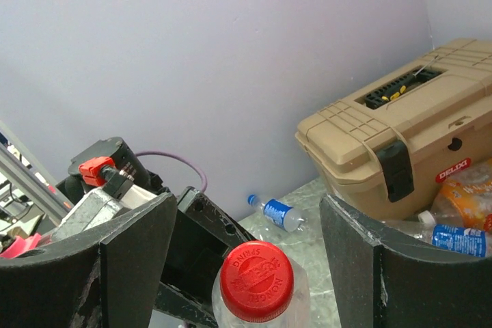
How big is the gap between the gripper tips and the red-capped bottle seen at (x=261, y=295) in inches? A rough figure will do. Tell me briefly.
From the end effector fingertips to the red-capped bottle seen at (x=261, y=295) it is 2 inches.
